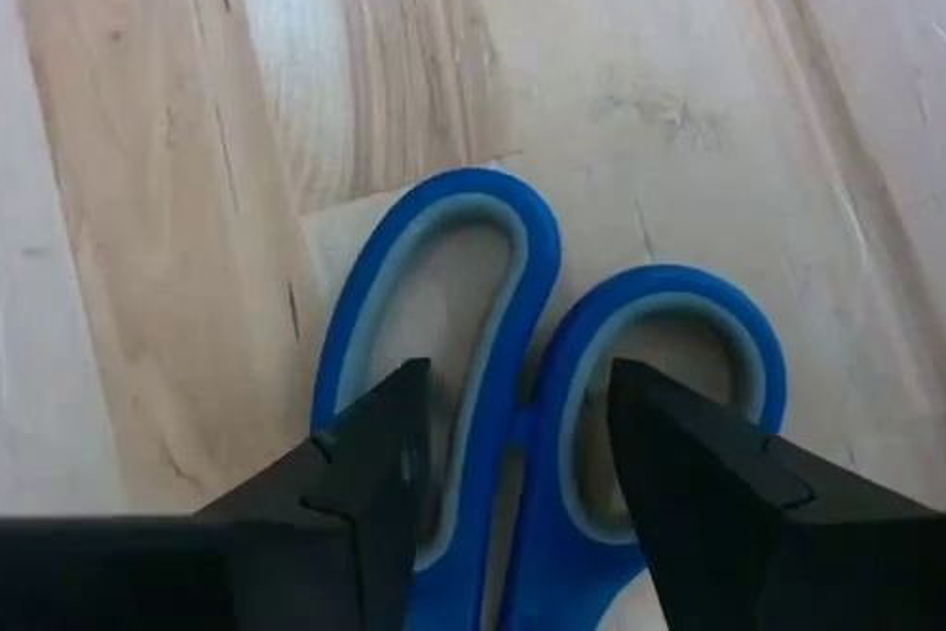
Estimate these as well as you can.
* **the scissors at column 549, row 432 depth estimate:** 0.09 metres
